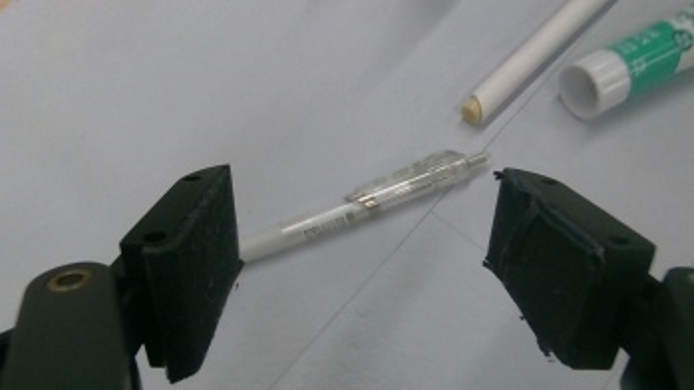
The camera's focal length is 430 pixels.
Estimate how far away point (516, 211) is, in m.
0.101
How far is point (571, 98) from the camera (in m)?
0.190
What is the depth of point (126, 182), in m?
0.216
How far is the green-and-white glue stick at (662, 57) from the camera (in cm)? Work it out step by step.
True span ≈ 2.2 cm
Endpoints: (648, 27), (672, 76)
Span in the image = √((672 − 648)² + (76 − 27)²) = 55 px
Depth = focal length × true span / span in the image = 430 × 2.2 / 55 = 17.2 cm
